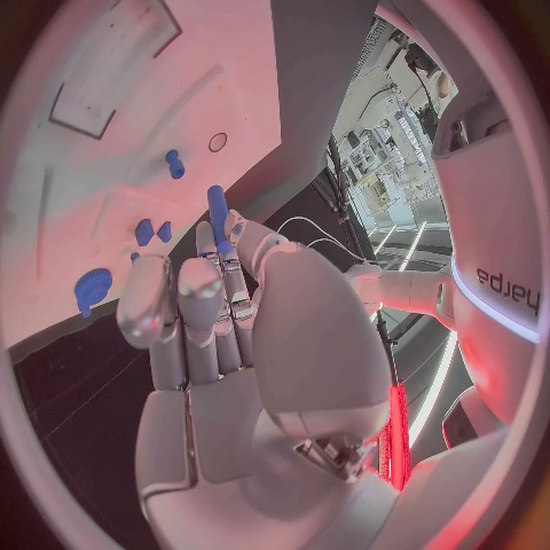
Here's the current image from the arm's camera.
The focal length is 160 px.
The scene depth at point x=304, y=118 is 20.0 cm.
The direct distance between point x=202, y=177 and point x=173, y=133 works out to 7.5 cm.
As far as I can tell, point x=158, y=158 is 10.4 cm from the camera.
Along the camera's viewing axis, point x=232, y=147 is 16.4 cm out.
In this image, point x=336, y=165 is behind point x=202, y=177 by roughly 35.4 cm.
The estimated depth of point x=174, y=158 from the camera is 10.9 cm.
In this image, the depth of point x=173, y=133 is roughly 9.6 cm.
